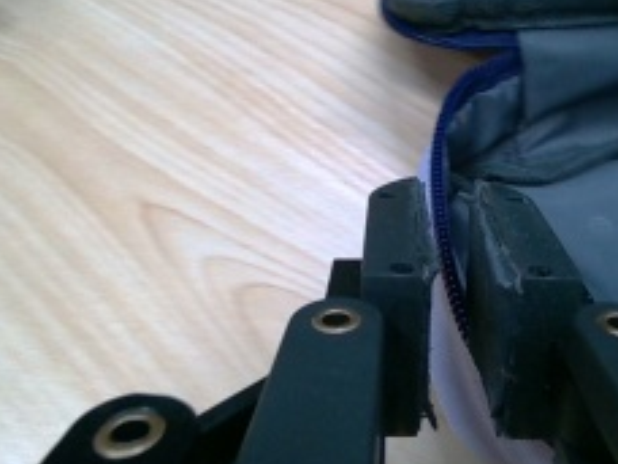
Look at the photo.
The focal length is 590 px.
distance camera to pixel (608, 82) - 17 centimeters.
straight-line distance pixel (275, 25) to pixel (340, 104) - 5 centimeters.
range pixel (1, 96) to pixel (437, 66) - 16 centimeters.
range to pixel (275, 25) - 24 centimeters.
